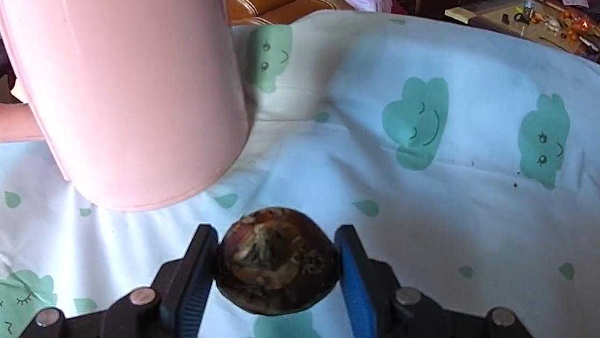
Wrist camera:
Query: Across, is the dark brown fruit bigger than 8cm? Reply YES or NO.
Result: NO
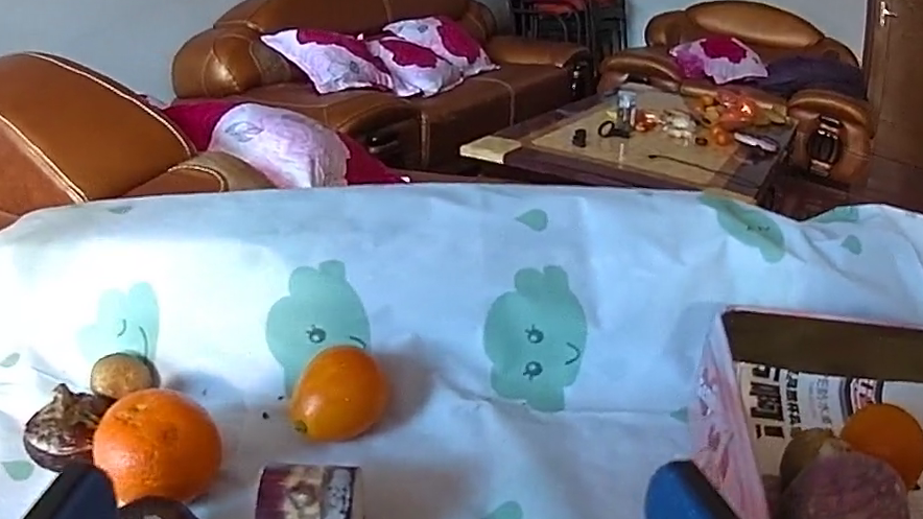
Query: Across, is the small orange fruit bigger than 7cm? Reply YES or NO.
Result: NO
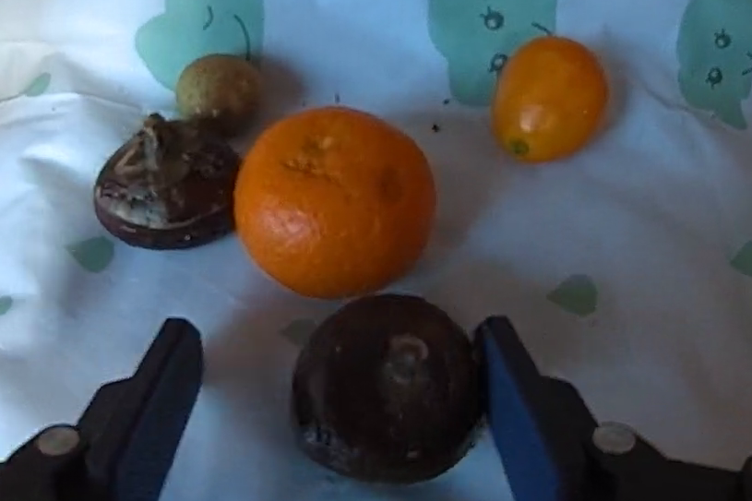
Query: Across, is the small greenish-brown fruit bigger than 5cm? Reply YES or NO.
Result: NO
